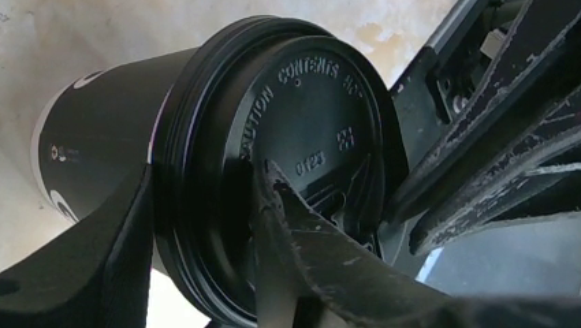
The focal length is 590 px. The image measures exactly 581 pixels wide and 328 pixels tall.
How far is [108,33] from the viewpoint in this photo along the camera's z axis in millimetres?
241

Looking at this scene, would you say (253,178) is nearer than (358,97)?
Yes

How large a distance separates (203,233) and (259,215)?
2.6 cm

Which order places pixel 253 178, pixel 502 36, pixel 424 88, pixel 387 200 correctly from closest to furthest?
pixel 253 178, pixel 387 200, pixel 424 88, pixel 502 36

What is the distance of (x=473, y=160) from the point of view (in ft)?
0.559

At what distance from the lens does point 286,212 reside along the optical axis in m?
0.111

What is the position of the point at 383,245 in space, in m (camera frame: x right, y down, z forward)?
(0.027, 0.024, 0.187)

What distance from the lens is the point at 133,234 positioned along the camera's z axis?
0.340 feet

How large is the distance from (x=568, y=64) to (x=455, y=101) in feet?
0.947

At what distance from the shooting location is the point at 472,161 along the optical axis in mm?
171

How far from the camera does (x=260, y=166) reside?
142 millimetres

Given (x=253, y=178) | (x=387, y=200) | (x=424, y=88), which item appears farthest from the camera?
(x=424, y=88)

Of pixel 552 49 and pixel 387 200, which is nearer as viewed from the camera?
pixel 552 49

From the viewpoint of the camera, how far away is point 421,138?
17.32 inches

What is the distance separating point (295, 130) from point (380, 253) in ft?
0.169

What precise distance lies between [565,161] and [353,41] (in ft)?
0.710

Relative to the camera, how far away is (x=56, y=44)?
8.81 inches

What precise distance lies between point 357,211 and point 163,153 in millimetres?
66

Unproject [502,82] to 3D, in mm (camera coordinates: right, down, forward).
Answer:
(57, -23, 170)

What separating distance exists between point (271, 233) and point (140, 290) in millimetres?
30

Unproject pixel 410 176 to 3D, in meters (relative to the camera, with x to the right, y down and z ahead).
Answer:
(0.034, 0.003, 0.179)

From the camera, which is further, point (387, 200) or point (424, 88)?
point (424, 88)

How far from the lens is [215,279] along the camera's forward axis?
0.488 ft
